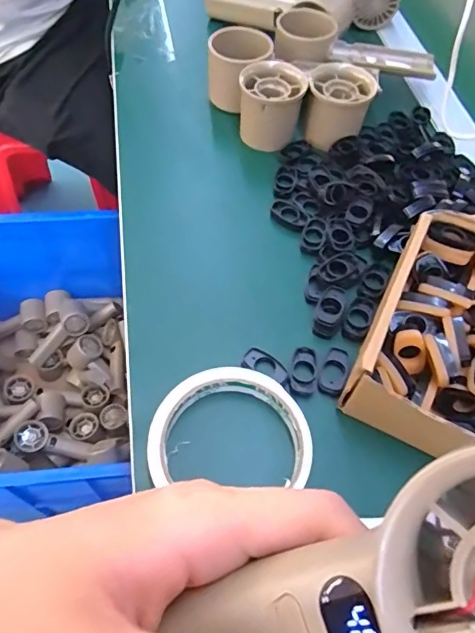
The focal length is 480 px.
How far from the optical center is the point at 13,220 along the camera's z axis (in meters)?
0.847

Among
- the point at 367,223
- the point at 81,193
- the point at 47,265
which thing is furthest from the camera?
the point at 81,193

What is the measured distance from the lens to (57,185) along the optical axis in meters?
1.331

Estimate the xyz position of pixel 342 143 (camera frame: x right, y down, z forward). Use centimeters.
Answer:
(9.1, -15.0, 41.5)

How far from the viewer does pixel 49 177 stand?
51.72 inches

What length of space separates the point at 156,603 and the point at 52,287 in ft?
3.142

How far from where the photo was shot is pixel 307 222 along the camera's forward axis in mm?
376

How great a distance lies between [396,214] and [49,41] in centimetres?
64.4

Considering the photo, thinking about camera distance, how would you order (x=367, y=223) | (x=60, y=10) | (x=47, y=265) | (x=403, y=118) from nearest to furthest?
(x=367, y=223) < (x=403, y=118) < (x=60, y=10) < (x=47, y=265)

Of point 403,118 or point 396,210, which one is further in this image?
point 403,118

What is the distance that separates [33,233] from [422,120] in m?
0.703

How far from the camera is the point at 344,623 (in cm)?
11.3

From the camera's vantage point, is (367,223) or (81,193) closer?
(367,223)

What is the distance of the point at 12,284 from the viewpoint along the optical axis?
0.998 m

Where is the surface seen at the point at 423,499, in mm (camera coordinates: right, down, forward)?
(39, 38, 100)

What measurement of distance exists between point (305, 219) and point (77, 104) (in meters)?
0.546

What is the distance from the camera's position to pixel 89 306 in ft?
3.195

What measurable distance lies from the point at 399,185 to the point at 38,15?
63.1 centimetres

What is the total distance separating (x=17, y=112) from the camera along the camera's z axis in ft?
2.393

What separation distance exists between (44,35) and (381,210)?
63.9 centimetres

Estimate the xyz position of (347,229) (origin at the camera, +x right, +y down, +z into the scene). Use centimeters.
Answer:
(8.3, -6.7, 36.4)

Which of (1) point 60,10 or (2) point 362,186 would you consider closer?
(2) point 362,186

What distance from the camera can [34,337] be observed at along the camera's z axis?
1.018 metres
